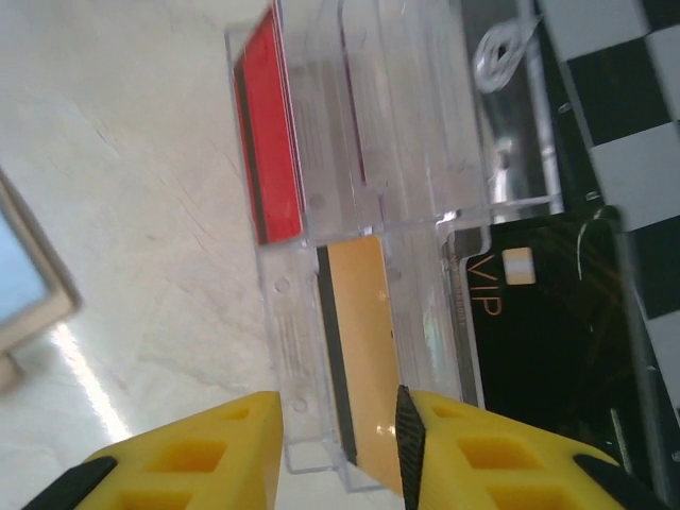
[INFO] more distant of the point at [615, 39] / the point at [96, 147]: point at [96, 147]
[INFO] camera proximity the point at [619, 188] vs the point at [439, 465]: point at [439, 465]
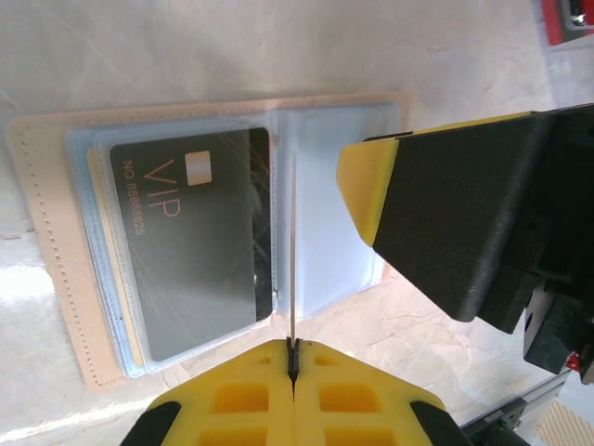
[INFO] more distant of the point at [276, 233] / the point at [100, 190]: point at [276, 233]
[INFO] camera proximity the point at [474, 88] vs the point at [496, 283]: point at [496, 283]
